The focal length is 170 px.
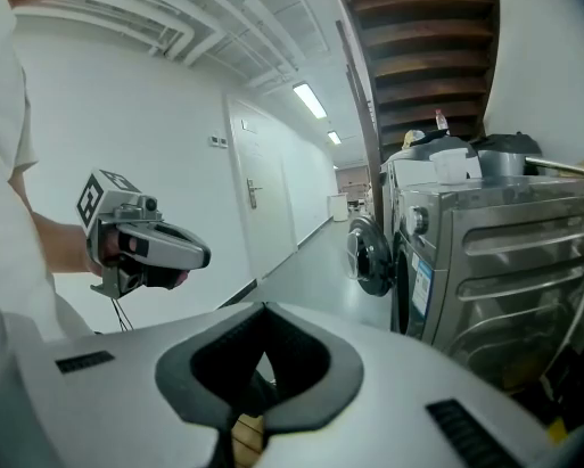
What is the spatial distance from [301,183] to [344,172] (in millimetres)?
2653

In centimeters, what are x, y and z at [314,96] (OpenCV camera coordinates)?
(38.3, -196.1, 205.5)

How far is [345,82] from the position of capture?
2.213 m

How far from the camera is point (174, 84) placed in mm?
903

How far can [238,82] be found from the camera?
160.8 centimetres

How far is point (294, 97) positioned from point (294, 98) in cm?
3.3

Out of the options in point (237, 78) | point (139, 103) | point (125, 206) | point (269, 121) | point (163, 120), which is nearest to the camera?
point (125, 206)

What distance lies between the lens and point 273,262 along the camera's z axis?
2.124 meters

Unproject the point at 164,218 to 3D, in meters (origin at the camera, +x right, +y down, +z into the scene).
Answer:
(-0.833, -0.096, 0.942)

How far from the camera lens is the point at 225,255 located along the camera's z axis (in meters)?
1.438

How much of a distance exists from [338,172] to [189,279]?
16.664ft

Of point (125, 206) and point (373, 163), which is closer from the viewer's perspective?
point (125, 206)

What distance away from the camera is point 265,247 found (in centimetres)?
198.5

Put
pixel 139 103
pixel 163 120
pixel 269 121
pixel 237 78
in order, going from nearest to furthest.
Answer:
pixel 139 103, pixel 163 120, pixel 237 78, pixel 269 121

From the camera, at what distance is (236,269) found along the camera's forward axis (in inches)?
60.70

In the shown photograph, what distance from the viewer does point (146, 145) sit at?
79.4 cm

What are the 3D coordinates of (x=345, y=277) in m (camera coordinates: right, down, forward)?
(0.564, 0.454, 1.780)

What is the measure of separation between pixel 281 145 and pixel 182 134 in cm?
175.1

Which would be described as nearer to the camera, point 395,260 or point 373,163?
point 395,260

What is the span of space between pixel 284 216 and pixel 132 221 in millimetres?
2277

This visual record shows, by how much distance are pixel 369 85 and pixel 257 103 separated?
150.3cm

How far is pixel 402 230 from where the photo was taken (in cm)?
52.1

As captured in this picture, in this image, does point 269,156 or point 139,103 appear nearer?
point 139,103
